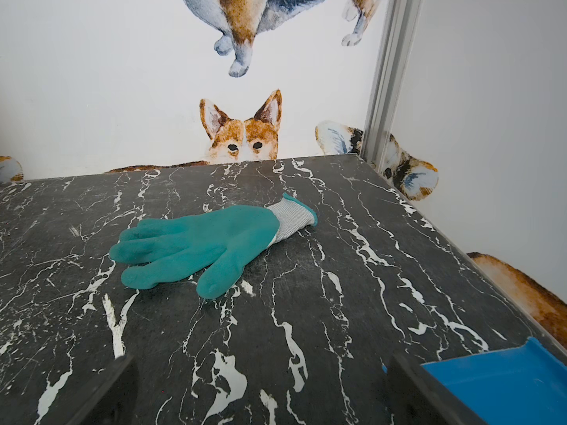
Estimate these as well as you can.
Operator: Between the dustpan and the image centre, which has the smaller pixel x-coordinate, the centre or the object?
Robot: the centre
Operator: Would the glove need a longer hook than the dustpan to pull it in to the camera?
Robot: yes
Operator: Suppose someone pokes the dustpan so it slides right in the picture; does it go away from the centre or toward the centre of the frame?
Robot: away from the centre
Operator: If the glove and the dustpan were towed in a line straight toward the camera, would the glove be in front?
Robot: no
